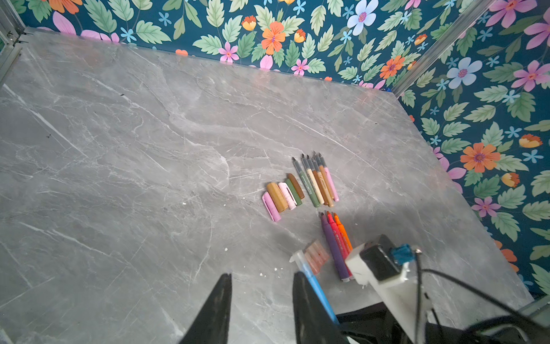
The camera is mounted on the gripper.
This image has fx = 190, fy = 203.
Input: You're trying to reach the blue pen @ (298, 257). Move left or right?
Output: I'd say right.
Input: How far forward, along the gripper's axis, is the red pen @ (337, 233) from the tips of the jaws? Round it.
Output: That'd be 0.23 m.
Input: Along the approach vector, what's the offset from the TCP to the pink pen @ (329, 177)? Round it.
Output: 0.34 m along the approach axis.
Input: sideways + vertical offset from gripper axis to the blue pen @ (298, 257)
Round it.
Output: It's 0.07 m to the right and 0.19 m down in the gripper's frame.
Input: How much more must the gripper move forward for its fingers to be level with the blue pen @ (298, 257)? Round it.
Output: 0.18 m along the approach axis.
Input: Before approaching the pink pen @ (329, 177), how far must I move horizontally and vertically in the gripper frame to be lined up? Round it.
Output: The alignment correction needed for the pink pen @ (329, 177) in gripper coordinates is 0.16 m to the right and 0.12 m down.
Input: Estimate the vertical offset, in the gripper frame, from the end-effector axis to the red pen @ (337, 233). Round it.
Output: The up/down offset of the red pen @ (337, 233) from the tool axis, in the gripper's frame, is 0.18 m down.
